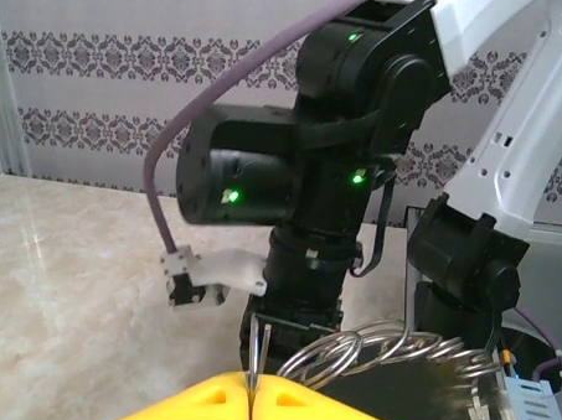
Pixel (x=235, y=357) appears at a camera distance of 18.5 in.
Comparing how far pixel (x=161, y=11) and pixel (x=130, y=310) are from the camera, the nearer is pixel (x=130, y=310).
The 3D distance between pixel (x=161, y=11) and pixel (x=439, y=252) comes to 22.1 in.
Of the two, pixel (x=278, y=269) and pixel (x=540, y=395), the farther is pixel (x=540, y=395).
